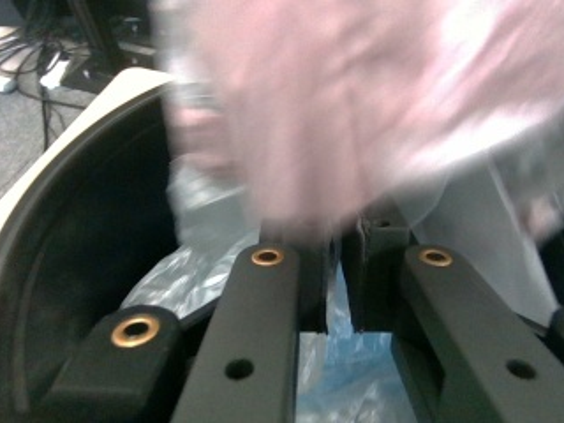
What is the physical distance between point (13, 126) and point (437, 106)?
70.78 inches

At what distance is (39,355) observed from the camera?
148 millimetres

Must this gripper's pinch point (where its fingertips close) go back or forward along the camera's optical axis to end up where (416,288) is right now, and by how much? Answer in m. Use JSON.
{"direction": "back", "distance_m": 0.036}

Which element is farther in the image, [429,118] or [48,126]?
[48,126]

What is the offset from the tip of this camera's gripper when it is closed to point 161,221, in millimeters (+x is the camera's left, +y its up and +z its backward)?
(83, -10, -125)

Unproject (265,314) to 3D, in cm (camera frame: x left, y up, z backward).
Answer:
(0.3, -1.7, -6.5)

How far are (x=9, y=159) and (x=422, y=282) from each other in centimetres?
167.5

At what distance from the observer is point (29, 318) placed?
0.151 meters

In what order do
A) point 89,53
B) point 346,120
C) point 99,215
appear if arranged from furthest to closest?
1. point 89,53
2. point 99,215
3. point 346,120

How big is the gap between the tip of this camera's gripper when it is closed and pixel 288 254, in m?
0.030

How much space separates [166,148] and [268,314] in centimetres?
17.7

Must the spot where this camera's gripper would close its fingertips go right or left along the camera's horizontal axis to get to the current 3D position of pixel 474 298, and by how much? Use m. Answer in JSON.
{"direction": "right", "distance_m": 0.022}

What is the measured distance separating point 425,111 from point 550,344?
55mm

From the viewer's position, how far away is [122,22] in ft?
5.910

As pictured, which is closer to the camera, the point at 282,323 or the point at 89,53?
the point at 282,323

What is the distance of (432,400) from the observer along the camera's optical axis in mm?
65

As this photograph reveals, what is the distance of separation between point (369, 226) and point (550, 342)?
0.131ft

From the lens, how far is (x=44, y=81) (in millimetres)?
1640

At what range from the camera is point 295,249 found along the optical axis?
9.1 centimetres

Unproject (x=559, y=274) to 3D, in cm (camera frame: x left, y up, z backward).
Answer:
(-13.9, -3.1, -18.1)

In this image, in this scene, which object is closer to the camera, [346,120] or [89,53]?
[346,120]

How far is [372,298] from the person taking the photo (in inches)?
3.54

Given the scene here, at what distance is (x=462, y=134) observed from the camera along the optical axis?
0.091 meters

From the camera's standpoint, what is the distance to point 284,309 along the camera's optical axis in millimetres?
66

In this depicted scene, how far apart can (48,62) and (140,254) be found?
72.41 inches

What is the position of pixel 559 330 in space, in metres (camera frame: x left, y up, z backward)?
(-0.046, -0.020, -0.059)

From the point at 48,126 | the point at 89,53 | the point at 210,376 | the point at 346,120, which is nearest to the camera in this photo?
the point at 210,376
